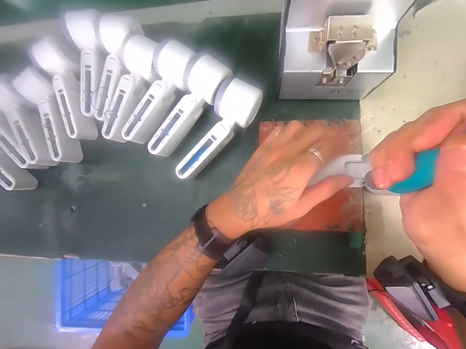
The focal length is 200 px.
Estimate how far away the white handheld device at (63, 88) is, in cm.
33.3
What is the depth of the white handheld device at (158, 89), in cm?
31.7
